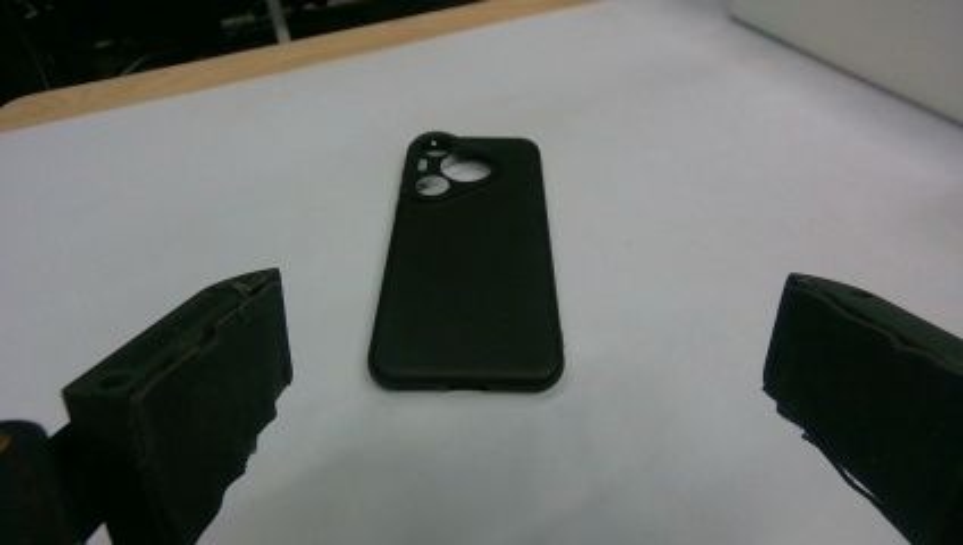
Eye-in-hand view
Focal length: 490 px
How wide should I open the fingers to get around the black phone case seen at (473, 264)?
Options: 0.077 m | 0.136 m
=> 0.077 m
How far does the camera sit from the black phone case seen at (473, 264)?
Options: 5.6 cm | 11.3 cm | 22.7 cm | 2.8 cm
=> 22.7 cm
